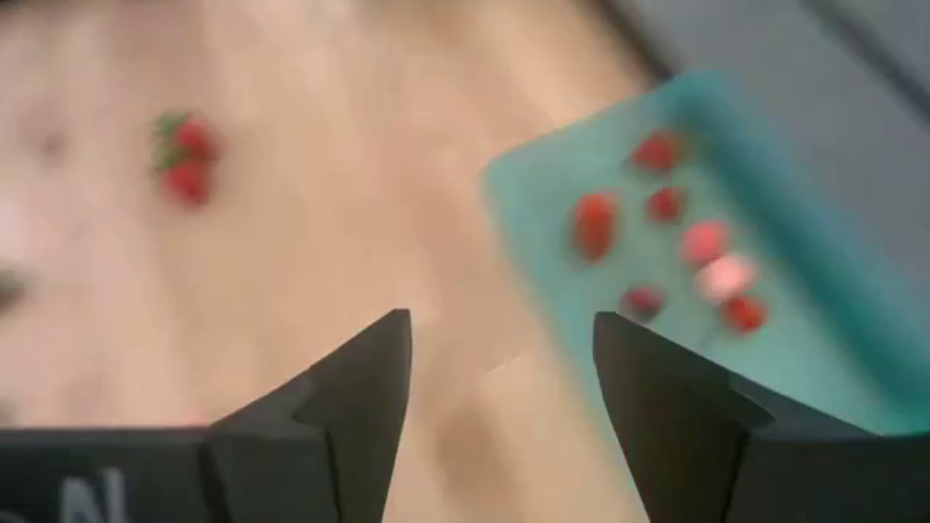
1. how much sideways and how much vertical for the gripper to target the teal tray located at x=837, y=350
Right: 24.4 cm and down: 11.5 cm
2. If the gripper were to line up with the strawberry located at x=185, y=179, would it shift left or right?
Left
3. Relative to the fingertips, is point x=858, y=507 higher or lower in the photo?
Lower
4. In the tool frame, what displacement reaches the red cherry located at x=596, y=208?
Right: 7.8 cm, down: 2.4 cm and forward: 21.2 cm
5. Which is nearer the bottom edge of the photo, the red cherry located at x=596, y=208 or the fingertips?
The fingertips
